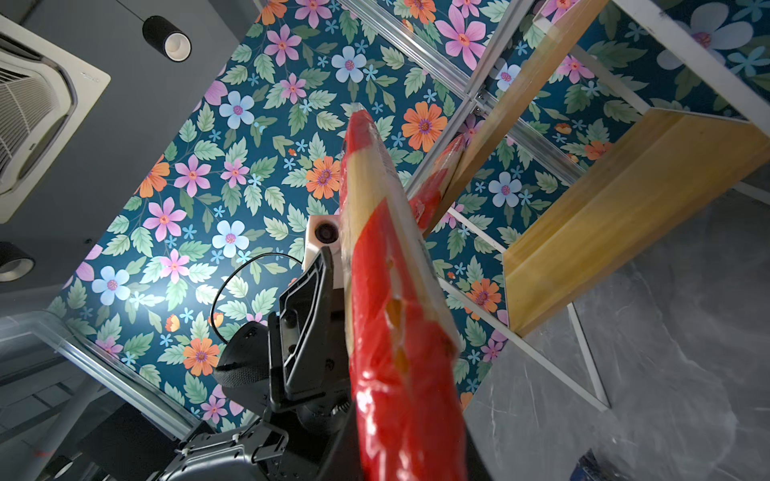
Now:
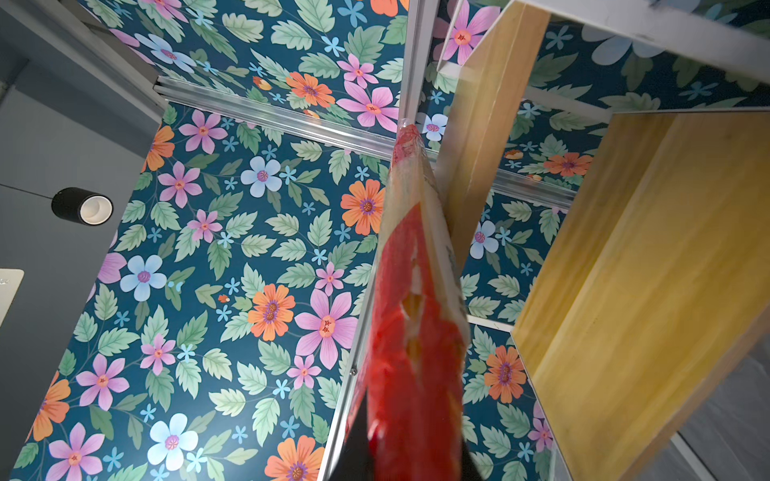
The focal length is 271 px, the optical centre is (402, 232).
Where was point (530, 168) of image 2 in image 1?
[572, 148]
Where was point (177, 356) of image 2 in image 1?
[248, 180]
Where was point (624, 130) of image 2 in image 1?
[647, 122]
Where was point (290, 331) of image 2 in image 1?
[334, 198]
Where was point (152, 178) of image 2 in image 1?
[262, 31]
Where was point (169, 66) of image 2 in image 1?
out of view
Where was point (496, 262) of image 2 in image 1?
[510, 215]
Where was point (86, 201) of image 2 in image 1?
[171, 35]
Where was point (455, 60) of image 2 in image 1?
[550, 18]
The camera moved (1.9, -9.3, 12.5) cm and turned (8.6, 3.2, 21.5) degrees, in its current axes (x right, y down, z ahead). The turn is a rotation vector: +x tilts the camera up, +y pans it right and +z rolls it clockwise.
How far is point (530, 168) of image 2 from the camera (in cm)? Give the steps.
Match in image 1: (572, 148)
Lens distortion: small
With the camera's turn undone = (572, 148) rotated by (-8.6, -3.2, -21.5) degrees = (513, 143)
Disparity in y = 143 - 168 = -25 px
Pixels from centre = 143 - 232 = -89 px
Depth = (focal length * move down - pixels from centre * move ahead) / disparity = (271 * (-9.3) - (-89) * 12.5) / (-25) = (-2520.3 - (-1112.5)) / (-25) = -1407.8 / (-25) = 56.3 cm
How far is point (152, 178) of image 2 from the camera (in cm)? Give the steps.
Match in image 1: (262, 31)
Lens distortion: small, but non-square pixels can throw off triangulation
Estimated depth ≈ 58.1 cm
